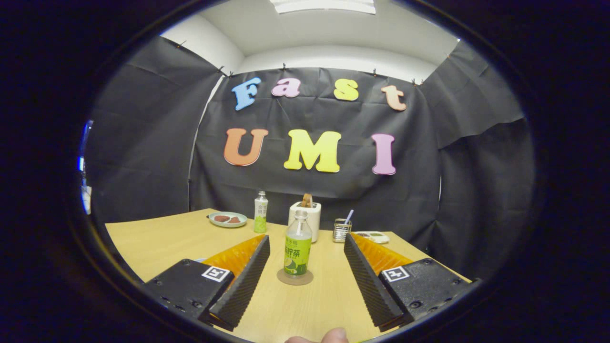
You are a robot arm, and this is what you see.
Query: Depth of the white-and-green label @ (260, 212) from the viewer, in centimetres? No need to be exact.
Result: Roughly 63 centimetres.
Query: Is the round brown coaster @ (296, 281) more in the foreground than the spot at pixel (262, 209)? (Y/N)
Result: Y
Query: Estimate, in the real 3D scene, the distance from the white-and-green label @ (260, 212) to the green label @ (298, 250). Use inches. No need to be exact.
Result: Estimated: 15 inches.
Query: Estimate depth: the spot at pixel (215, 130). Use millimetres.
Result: Looks like 956 millimetres.
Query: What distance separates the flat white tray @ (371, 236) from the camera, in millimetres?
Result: I'd estimate 630 millimetres.
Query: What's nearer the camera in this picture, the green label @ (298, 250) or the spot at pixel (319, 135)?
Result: The green label @ (298, 250) sits closer.
